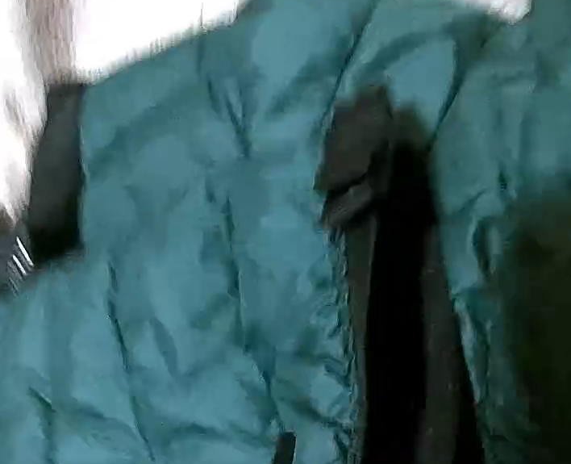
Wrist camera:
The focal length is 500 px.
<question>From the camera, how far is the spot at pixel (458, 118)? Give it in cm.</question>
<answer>Maybe 10.6 centimetres.</answer>
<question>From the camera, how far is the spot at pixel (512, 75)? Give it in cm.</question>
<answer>Maybe 9.9 centimetres.</answer>
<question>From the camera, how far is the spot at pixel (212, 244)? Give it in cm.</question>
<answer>Maybe 15.2 centimetres.</answer>
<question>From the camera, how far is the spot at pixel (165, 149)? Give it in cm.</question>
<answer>Maybe 16.3 centimetres.</answer>
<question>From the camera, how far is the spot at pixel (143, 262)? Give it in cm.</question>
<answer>Maybe 16.9 centimetres.</answer>
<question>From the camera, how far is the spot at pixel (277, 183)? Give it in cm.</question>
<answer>Maybe 13.8 centimetres.</answer>
